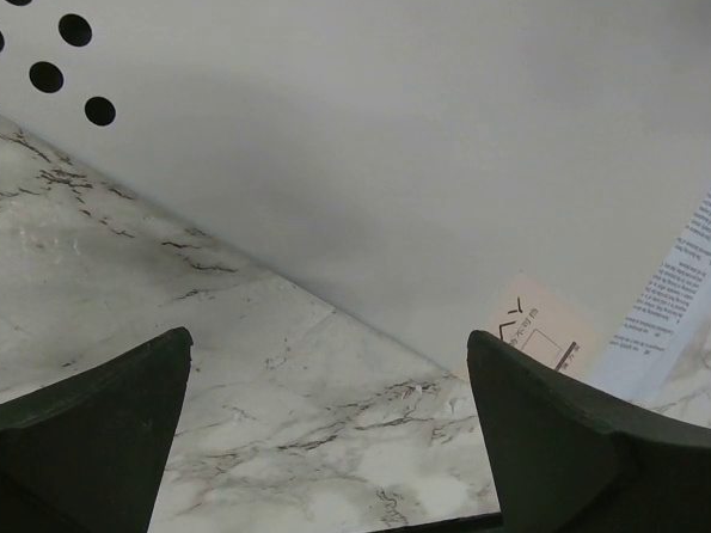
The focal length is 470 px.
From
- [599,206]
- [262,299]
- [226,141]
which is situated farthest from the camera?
[599,206]

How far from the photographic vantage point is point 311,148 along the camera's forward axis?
18.2 centimetres

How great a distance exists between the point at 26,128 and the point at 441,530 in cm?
31.1

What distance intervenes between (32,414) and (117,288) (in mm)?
99

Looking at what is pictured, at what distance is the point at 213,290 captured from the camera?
0.612 feet

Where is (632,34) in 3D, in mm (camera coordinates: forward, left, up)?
(220, -129, 108)

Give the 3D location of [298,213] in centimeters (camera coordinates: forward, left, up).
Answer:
(18.9, 2.3, 2.1)

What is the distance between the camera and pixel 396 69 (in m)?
0.184

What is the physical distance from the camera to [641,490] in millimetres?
61

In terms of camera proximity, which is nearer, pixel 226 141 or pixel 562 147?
pixel 226 141

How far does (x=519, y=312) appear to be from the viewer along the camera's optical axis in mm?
241

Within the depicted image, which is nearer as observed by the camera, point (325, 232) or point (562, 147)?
point (325, 232)

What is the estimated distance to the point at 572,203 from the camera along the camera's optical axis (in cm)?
24.1

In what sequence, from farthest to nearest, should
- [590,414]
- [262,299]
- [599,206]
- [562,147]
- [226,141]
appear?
[599,206] → [562,147] → [262,299] → [226,141] → [590,414]

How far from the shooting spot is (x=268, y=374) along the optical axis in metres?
0.209

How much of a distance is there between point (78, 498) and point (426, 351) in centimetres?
17.7

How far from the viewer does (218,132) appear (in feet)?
0.550

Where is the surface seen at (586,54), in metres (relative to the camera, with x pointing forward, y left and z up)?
(0.214, -0.104, 0.096)

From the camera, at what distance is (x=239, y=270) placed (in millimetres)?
188

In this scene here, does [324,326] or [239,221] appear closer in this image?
[239,221]

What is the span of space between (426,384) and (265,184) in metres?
0.136

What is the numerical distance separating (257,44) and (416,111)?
0.068m

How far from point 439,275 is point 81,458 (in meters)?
0.170
